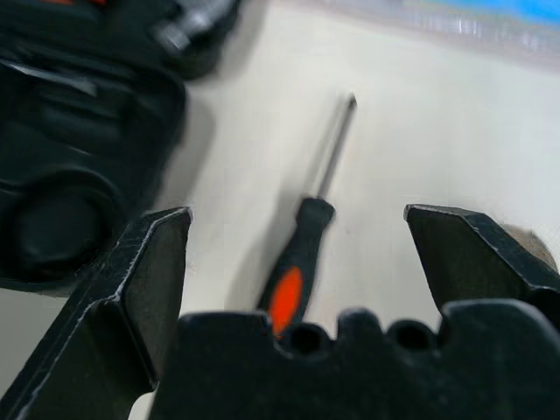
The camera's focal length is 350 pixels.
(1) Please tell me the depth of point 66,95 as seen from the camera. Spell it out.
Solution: nineteen centimetres
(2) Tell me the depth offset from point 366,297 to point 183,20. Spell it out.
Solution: four centimetres
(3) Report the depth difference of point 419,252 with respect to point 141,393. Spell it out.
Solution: three centimetres
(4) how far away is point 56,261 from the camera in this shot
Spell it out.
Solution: fifteen centimetres
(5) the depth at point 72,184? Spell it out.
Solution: seventeen centimetres
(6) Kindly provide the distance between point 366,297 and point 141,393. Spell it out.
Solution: thirteen centimetres
